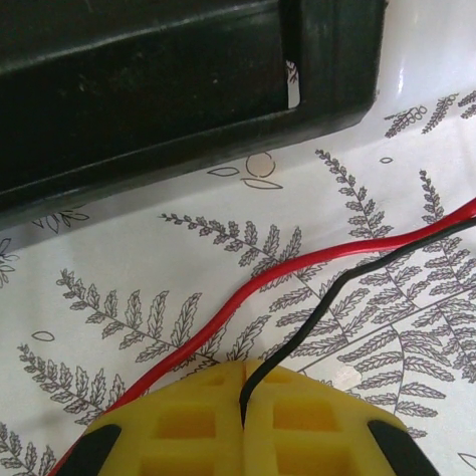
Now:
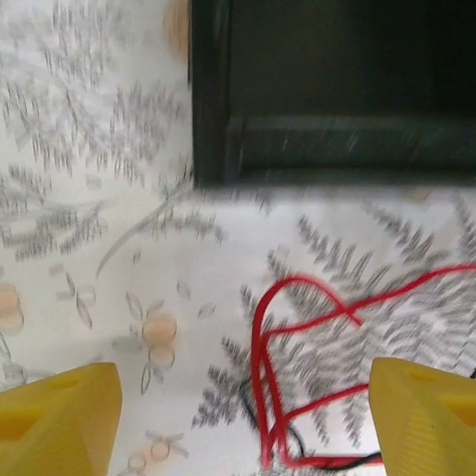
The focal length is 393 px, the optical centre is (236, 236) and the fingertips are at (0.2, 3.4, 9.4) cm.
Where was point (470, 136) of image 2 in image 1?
[211, 42]
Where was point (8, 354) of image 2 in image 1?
out of view
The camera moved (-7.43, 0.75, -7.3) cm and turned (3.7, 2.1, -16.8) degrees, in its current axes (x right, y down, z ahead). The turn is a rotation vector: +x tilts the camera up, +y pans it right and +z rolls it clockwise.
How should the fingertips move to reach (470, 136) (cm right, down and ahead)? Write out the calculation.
Same point in image 1: (211, 42)
Lens distortion: small
Without the rotation = (211, 42) rotated by (-3.7, -2.1, 16.8) degrees = (250, 71)
Parallax in x = 250 - 470 = -220 px
Pixels from centre = 250 - 236 = 14 px
Depth = (focal length × move right - pixels from centre × move ahead) / parallax = (393 × (-7.43) - 14 × (-7.3)) / (-220) = (-2919.99 - (-102.2)) / (-220) = -2817.79 / (-220) = 12.8 cm
Right of the camera = (x - centre x) × depth / focal length = (470 - 236) × 12.8 / 393 = 7.6 cm
Down from the camera = (y - centre y) × depth / focal length = (136 - 236) × 12.8 / 393 = -3.3 cm
From the fingertips = (right, down, depth) - fingertips = (7.6, -3.3, 12.8) - (0.2, 3.4, 9.4) = (7.4, -6.7, 3.4) cm
Would closing now pinch that exact spot? no
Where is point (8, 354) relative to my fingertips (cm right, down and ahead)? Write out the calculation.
Same point in image 1: out of view, so can't triangulate
Depth by eye ≈ 14.0 cm
Right of the camera = (x - centre x) × depth / focal length = (8 - 236) × 14.0 / 393 = -8.1 cm
Down from the camera = (y - centre y) × depth / focal length = (354 - 236) × 14.0 / 393 = 4.2 cm
From the fingertips = (right, down, depth) - fingertips = (-8.1, 4.2, 14.0) - (0.2, 3.4, 9.4) = (-8.3, 0.8, 4.6) cm
Would closing now pinch that exact spot? no
